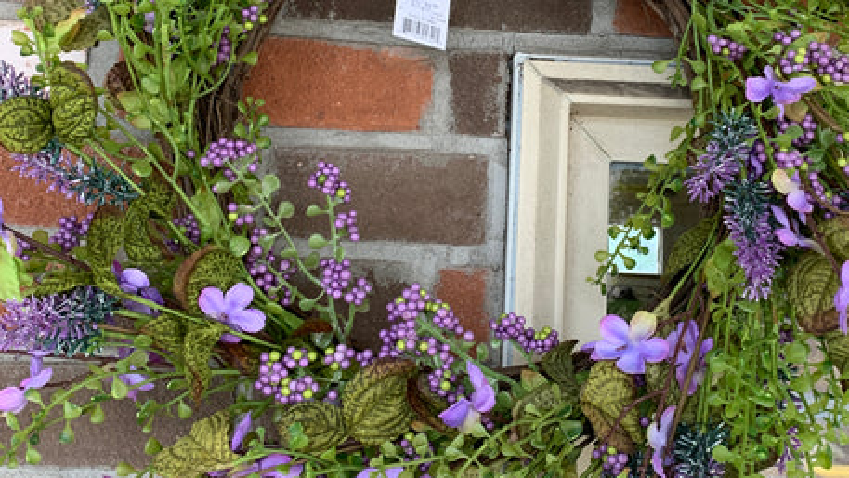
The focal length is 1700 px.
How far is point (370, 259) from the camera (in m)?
1.21
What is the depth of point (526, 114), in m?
1.22
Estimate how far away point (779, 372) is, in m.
1.09
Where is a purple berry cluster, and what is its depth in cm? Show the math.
Location: (420, 343)
Endpoints: (400, 294), (454, 385)
Size in pixels = sqrt((454 - 400)^2 + (385 - 294)^2) = 106 px
Real size: about 6.7 cm
Depth = focal length * real size / size in pixels = 1700 * 6.7 / 106 = 107.5 cm
